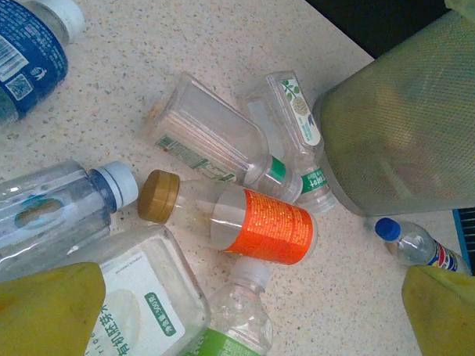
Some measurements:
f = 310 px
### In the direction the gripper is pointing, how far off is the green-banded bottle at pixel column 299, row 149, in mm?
229 millimetres

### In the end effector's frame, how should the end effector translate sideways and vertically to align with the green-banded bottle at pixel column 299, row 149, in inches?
right: 1.9 inches / down: 2.2 inches

